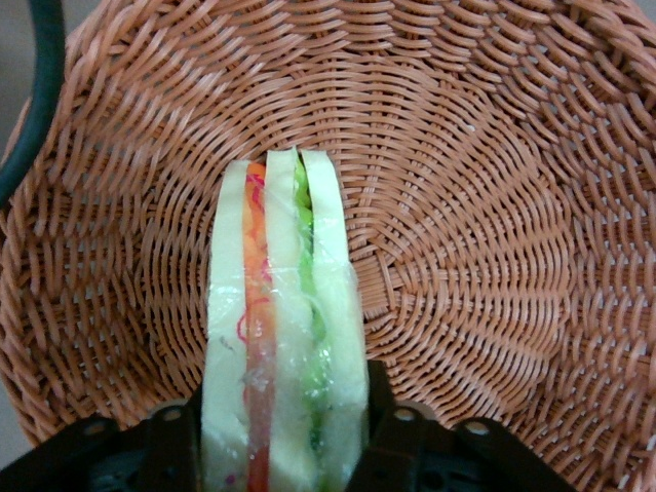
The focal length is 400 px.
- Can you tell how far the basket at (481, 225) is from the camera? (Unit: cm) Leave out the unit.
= 18.9
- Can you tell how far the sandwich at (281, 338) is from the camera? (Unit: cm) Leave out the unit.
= 12.6
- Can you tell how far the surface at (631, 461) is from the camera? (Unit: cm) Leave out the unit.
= 16.5
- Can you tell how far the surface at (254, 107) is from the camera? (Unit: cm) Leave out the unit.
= 18.6
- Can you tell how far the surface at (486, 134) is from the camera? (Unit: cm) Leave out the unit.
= 18.8
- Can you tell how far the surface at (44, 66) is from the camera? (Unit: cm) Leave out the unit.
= 13.7
